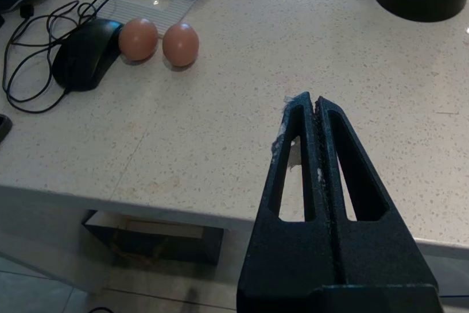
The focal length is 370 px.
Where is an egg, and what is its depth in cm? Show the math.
Pixel: (179, 44)
Edge pixels: (180, 23), (180, 66)
Size in pixels = 66 − 23 = 43 px
True size ≈ 5.4 cm
Depth = focal length × true size / size in pixels = 370 × 5.4 / 43 = 46.5 cm
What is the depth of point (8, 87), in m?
0.460
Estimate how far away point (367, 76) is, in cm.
45.8
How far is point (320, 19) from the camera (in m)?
0.519
